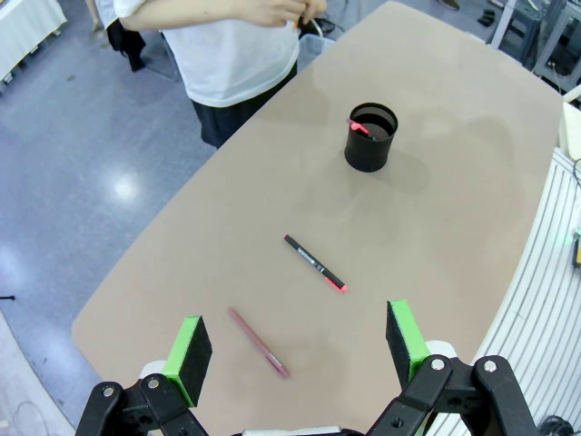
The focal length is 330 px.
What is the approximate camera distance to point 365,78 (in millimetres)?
685

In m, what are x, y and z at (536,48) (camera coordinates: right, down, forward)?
(1.931, -1.396, 1.834)

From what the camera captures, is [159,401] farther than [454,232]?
No

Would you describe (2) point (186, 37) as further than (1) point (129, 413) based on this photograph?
Yes

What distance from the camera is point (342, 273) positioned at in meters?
0.53

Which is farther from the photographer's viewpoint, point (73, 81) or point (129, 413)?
point (73, 81)

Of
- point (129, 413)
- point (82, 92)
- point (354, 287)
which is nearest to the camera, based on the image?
point (129, 413)

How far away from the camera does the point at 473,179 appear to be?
578 millimetres

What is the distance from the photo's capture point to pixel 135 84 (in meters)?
2.05

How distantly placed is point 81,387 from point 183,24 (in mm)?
1701

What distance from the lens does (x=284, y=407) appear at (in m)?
0.45

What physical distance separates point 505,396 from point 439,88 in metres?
0.75

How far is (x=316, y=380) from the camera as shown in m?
0.47

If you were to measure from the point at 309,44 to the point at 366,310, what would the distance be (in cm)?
190.3

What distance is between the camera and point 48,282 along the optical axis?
153.3 cm

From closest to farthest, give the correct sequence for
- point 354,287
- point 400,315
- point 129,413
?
1. point 129,413
2. point 400,315
3. point 354,287

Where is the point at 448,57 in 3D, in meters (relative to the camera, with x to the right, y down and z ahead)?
(0.398, -0.428, 0.710)

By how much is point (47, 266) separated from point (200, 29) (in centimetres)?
172.9

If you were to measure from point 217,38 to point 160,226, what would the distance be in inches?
16.32

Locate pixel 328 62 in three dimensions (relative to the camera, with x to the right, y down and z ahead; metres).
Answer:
(0.082, -0.380, 0.710)

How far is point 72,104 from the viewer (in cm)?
205.8

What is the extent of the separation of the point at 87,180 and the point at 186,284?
5.555 feet

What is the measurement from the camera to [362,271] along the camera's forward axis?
528mm
